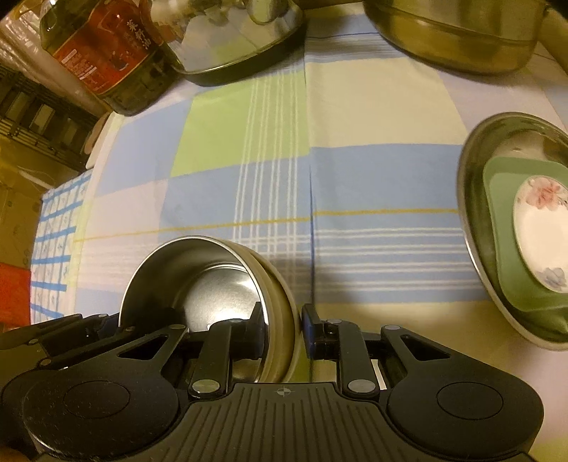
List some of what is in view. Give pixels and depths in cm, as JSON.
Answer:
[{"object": "steel plate", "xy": [472, 213], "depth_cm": 16.2}]

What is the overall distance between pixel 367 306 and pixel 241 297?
10.0 centimetres

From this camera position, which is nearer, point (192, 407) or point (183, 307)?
point (192, 407)

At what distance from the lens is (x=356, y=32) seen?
0.950 feet

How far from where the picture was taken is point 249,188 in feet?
0.868

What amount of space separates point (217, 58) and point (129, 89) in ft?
0.564

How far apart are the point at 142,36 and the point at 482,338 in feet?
1.870

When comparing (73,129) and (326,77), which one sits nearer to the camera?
(326,77)

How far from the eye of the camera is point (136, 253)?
289 mm

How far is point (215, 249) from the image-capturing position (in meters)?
0.154

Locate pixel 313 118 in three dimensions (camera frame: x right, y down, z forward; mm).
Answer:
(35, -136, 264)

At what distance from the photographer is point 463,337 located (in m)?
0.163

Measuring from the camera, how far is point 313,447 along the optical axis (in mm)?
38

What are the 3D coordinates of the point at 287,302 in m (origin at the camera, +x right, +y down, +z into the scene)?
(0.003, 0.029, 0.127)

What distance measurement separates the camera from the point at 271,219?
0.247 m

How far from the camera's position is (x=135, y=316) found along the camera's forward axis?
5.73 inches

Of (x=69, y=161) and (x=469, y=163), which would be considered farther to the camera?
(x=69, y=161)

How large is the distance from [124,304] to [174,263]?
0.043m
